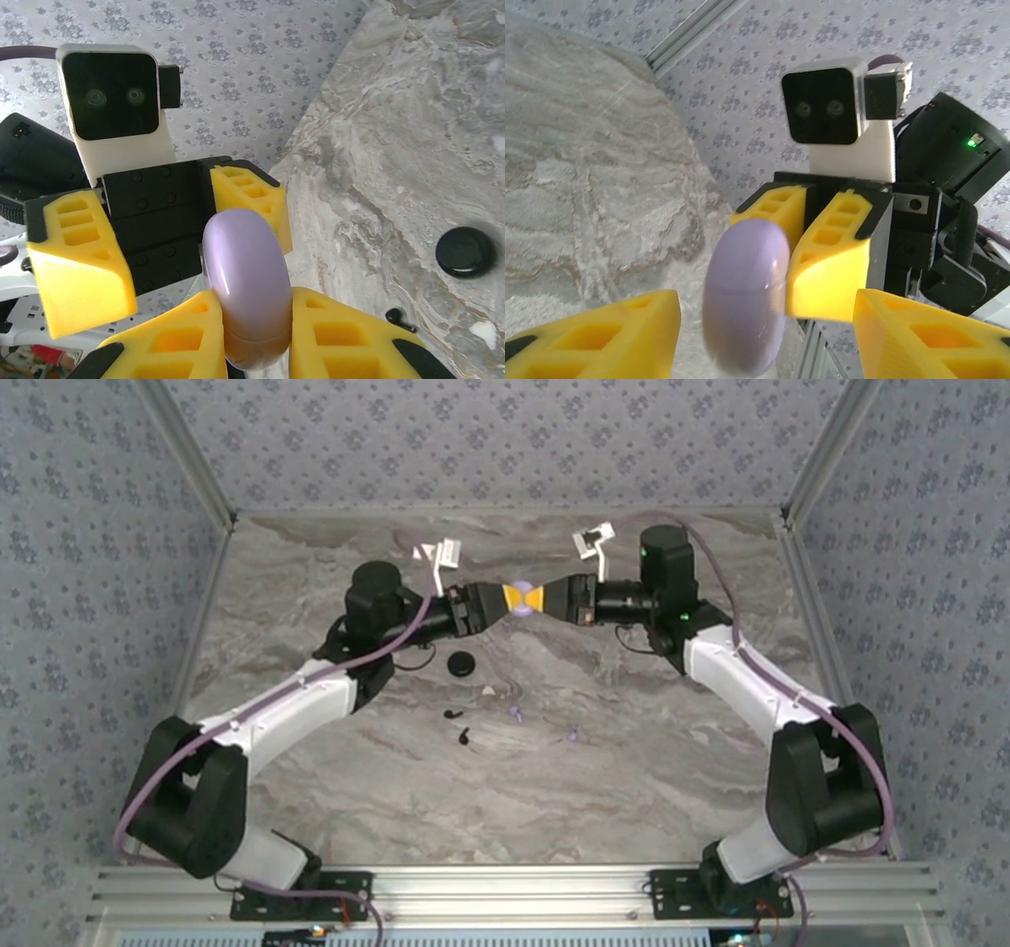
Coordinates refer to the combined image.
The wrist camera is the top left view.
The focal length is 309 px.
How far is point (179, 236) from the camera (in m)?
0.18
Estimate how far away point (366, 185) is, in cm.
44.2
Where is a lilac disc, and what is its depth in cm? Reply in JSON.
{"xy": [244, 268], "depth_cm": 8.2}
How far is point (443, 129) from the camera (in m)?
0.37
